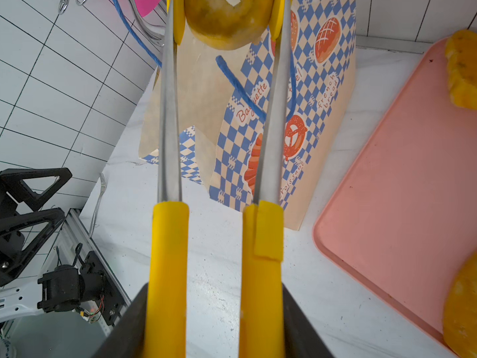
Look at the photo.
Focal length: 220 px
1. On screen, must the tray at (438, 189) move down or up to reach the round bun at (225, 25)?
up
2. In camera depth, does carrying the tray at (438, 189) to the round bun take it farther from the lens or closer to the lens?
closer
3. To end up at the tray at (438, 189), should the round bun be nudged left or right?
right
